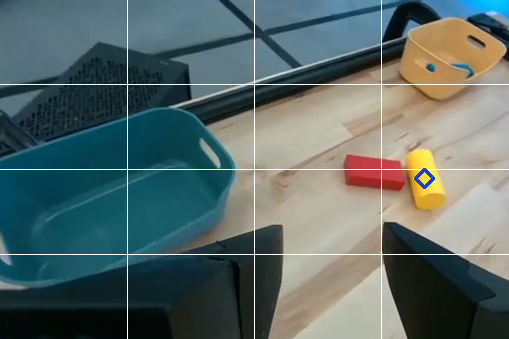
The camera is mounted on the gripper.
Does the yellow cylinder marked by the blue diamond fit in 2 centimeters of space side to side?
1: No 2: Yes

1

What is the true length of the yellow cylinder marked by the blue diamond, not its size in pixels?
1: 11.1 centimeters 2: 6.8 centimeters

2

